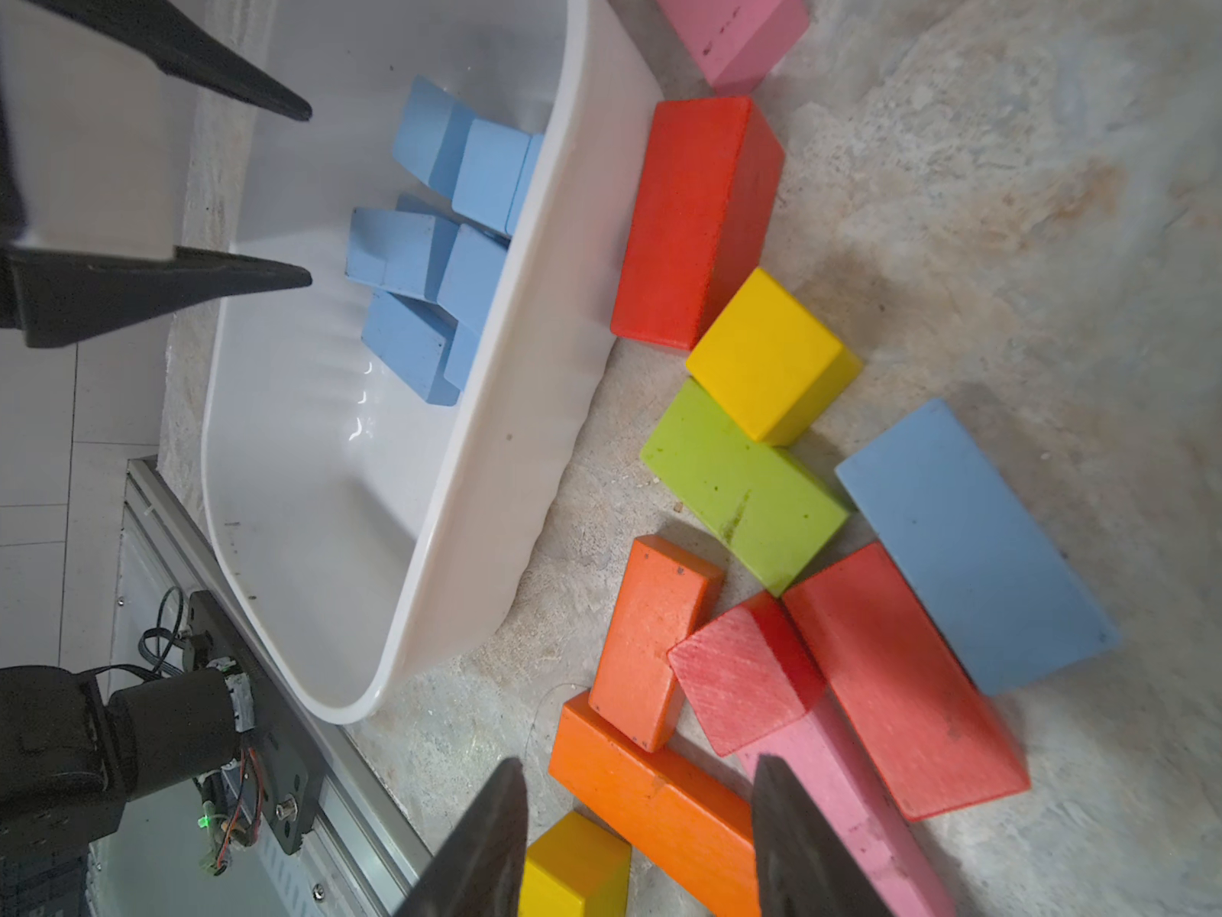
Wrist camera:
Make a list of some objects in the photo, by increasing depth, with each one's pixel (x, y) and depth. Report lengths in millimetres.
- blue block: [1009, 606]; 117 mm
- red block: [938, 746]; 125 mm
- yellow block: [774, 368]; 129 mm
- red block: [747, 675]; 135 mm
- red block: [712, 167]; 135 mm
- pink block: [821, 748]; 139 mm
- green block: [771, 511]; 145 mm
- orange block: [696, 830]; 162 mm
- orange block: [666, 591]; 164 mm
- blue block: [494, 155]; 176 mm
- blue block: [468, 288]; 190 mm
- blue block: [430, 142]; 191 mm
- blue block: [407, 254]; 204 mm
- blue block: [462, 357]; 211 mm
- blue block: [408, 337]; 225 mm
- white plastic bin: [373, 535]; 261 mm

